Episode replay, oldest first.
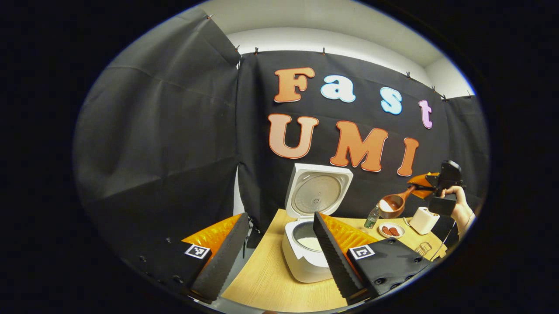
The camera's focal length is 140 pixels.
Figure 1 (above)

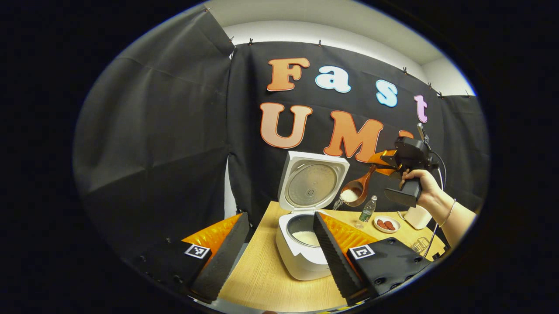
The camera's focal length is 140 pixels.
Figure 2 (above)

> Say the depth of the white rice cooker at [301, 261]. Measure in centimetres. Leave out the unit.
23.2
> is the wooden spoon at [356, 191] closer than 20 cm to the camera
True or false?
False.
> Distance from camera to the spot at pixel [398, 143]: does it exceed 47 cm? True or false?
False.
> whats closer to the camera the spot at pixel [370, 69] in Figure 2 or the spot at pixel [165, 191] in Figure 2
spot at pixel [165, 191] in Figure 2
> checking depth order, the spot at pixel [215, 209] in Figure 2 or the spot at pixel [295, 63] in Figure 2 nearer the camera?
spot at pixel [295, 63] in Figure 2
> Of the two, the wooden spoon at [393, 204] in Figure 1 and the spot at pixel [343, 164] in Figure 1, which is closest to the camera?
wooden spoon at [393, 204] in Figure 1
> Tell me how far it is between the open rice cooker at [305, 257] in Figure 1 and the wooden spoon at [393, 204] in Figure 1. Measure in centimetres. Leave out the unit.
26.4
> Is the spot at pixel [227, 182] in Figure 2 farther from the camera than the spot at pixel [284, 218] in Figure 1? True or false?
True.
